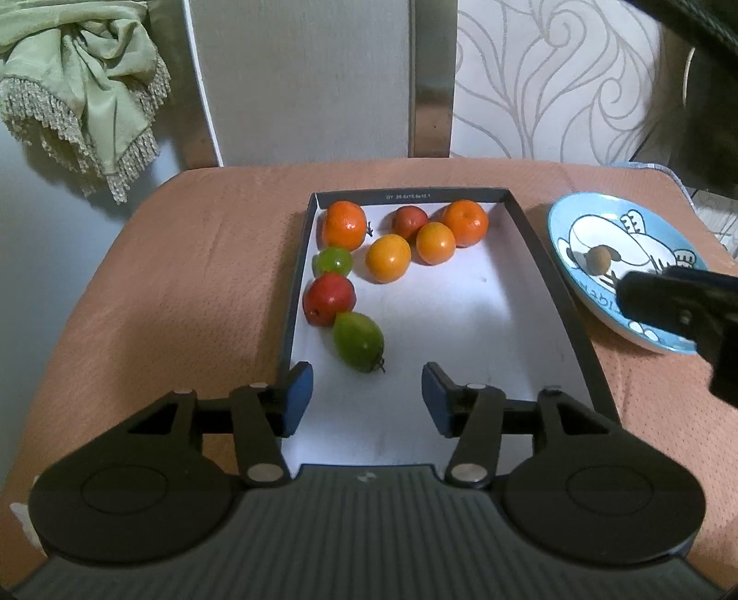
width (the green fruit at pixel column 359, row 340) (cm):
3.0
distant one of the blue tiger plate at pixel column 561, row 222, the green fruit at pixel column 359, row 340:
blue tiger plate
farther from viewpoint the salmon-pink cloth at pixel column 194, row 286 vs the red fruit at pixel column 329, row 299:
salmon-pink cloth
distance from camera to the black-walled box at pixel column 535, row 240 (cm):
24.0
